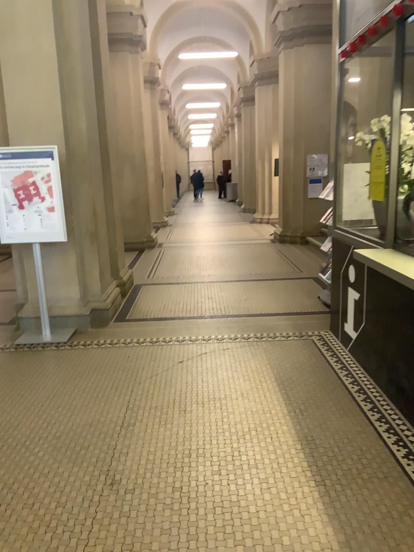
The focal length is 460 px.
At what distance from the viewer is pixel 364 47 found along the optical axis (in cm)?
329

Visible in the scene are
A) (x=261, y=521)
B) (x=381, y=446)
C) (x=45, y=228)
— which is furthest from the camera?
(x=45, y=228)

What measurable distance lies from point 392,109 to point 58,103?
9.94 ft

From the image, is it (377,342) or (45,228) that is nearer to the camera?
(377,342)

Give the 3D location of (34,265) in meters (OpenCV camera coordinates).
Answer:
(-1.63, -0.04, 4.38)

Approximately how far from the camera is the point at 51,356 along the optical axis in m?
4.05

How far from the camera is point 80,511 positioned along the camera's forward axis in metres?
2.14

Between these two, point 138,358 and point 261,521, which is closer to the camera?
point 261,521

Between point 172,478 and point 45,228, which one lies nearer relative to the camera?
point 172,478

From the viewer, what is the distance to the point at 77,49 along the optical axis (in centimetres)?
444

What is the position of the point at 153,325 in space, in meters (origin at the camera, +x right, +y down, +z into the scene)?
(-0.54, 0.57, 4.67)

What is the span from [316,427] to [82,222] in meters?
3.13

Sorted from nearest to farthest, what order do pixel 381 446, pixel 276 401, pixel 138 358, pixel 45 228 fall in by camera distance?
pixel 381 446, pixel 276 401, pixel 138 358, pixel 45 228

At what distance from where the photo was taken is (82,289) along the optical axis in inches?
194

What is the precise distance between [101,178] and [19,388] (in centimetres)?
234

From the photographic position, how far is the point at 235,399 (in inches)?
125

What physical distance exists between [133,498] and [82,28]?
13.7 feet

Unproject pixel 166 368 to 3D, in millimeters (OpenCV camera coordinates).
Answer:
(-322, 795, 3699)

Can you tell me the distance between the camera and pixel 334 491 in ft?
7.25

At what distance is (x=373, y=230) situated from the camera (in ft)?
12.2

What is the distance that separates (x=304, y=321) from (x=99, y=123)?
9.51ft

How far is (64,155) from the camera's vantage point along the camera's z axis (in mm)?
4520

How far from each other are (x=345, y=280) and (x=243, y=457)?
76.3 inches
